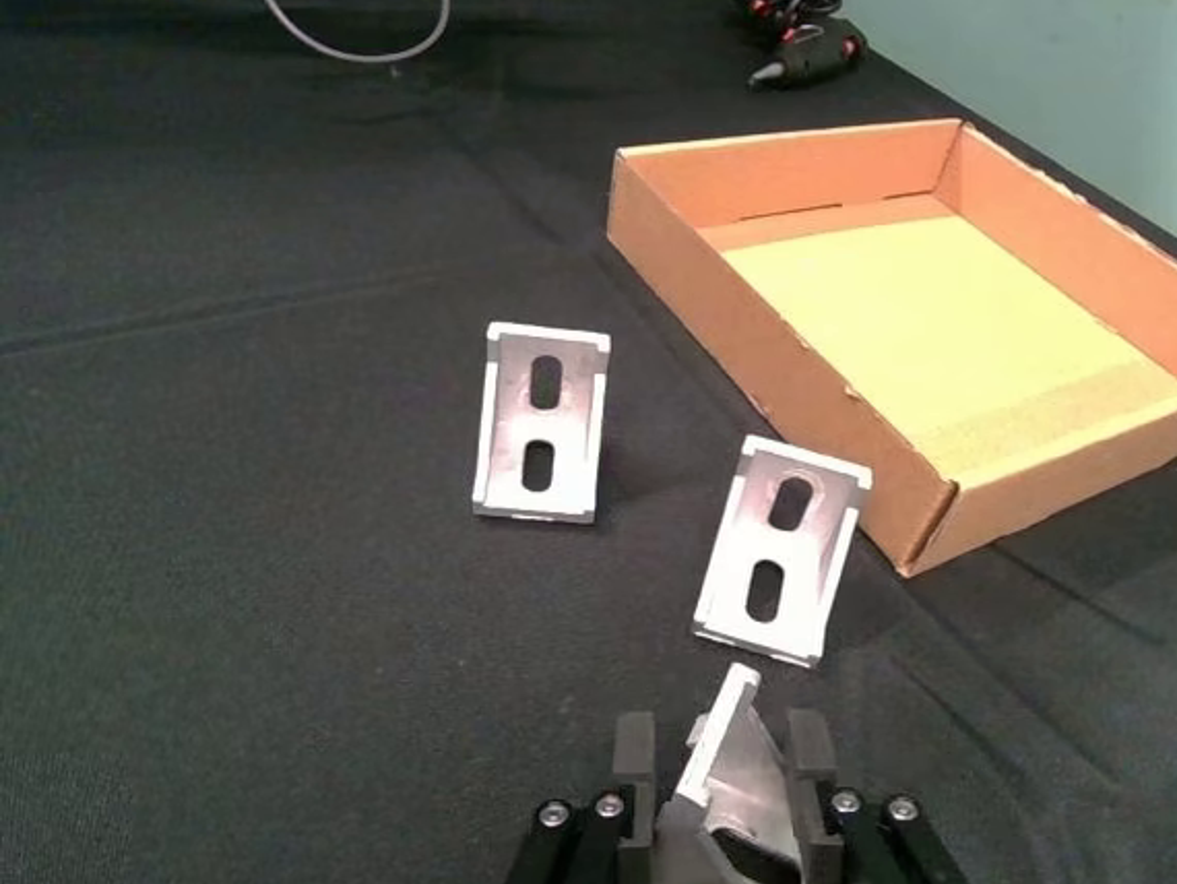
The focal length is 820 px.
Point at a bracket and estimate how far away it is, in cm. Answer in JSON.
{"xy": [533, 457], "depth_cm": 25.3}
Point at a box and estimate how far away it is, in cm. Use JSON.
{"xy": [924, 310], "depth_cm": 35.9}
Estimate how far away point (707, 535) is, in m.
0.247
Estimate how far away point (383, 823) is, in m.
0.176
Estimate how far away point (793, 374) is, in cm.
27.0
